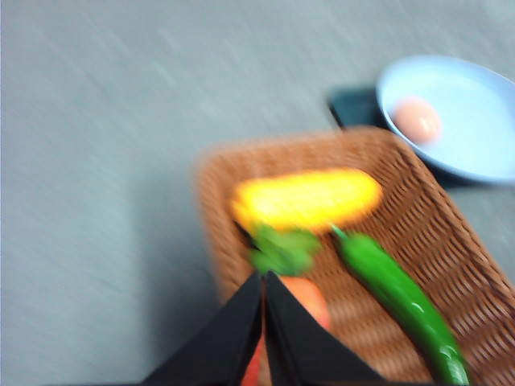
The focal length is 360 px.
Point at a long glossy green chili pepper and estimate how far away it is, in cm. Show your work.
Pixel: (367, 260)
Endpoints: (390, 313), (421, 289)
Size in the image = sqrt((421 - 390)^2 + (313 - 289)^2) = 39 px
True size ≈ 2.9 cm
Depth = focal length * true size / size in the image = 360 * 2.9 / 39 = 26.8 cm
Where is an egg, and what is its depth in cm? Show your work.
Pixel: (415, 117)
Endpoints: (400, 103), (436, 138)
Size in the image = sqrt((436 - 400)^2 + (138 - 103)^2) = 50 px
True size ≈ 6.0 cm
Depth = focal length * true size / size in the image = 360 * 6.0 / 50 = 43.2 cm
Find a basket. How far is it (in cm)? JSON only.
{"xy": [417, 224], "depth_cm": 31.4}
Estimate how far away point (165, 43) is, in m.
0.510
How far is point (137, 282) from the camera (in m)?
0.297
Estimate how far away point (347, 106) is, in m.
0.462
